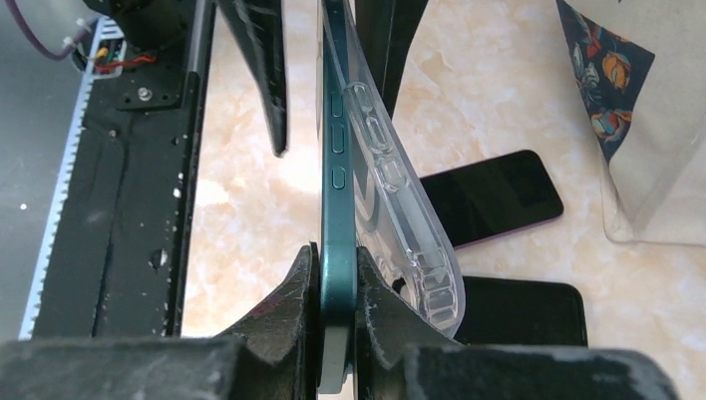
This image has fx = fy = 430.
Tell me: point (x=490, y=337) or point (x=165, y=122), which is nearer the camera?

point (x=490, y=337)

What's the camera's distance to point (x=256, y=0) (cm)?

about 13.0 centimetres

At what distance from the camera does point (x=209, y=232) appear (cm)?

about 39.6 centimetres

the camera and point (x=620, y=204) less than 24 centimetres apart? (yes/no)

no

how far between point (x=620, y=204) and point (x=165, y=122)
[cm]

about 44.2 centimetres

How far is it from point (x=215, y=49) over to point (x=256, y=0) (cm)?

about 39.0 centimetres

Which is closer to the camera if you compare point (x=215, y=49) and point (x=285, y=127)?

point (x=285, y=127)

